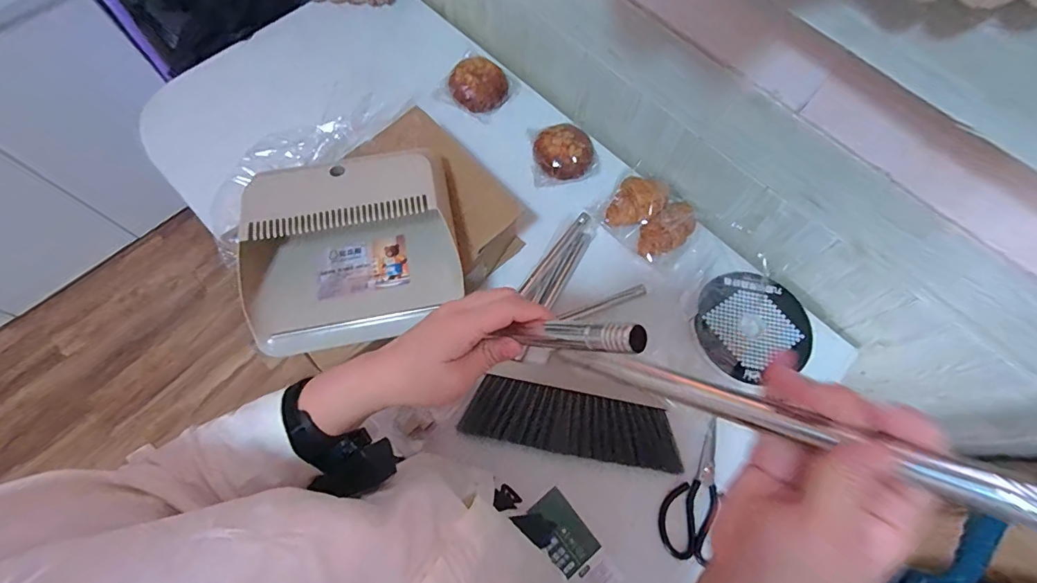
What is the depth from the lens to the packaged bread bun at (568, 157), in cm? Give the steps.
Edges: (532, 155), (596, 155)
Actual size across the view ≈ 11.1 cm
Size in the image = 596 - 532 = 64 px
Focal length ≈ 450 px
Depth = focal length × actual size / size in the image = 450 × 11.1 / 64 = 78.0 cm
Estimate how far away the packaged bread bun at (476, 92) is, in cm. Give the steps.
Edges: (451, 69), (501, 106)
Actual size across the view ≈ 11.6 cm
Size in the image = √((501 - 451)² + (106 - 69)²) = 62 px
Depth = focal length × actual size / size in the image = 450 × 11.6 / 62 = 84.2 cm
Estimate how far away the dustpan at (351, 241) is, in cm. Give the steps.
Edges: (238, 273), (456, 232)
Actual size across the view ≈ 28.8 cm
Size in the image = √((456 - 238)² + (273 - 232)²) = 222 px
Depth = focal length × actual size / size in the image = 450 × 28.8 / 222 = 58.4 cm
